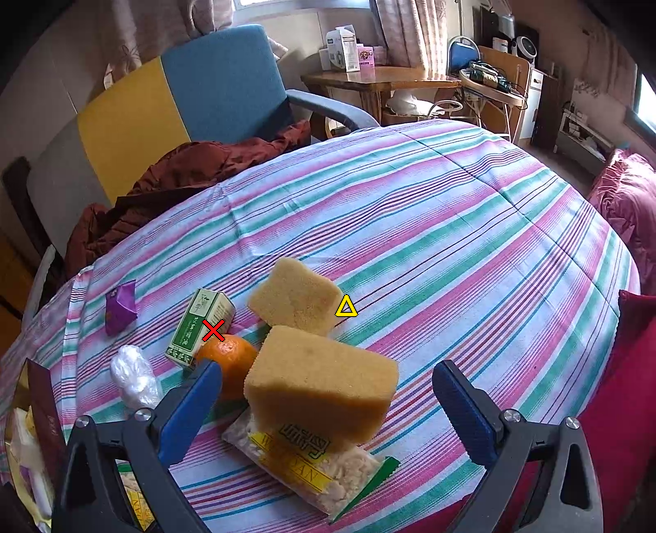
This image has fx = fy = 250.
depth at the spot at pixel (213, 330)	19.5 cm
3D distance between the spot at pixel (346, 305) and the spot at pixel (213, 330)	11.6 cm
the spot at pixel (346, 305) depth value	21.4 cm
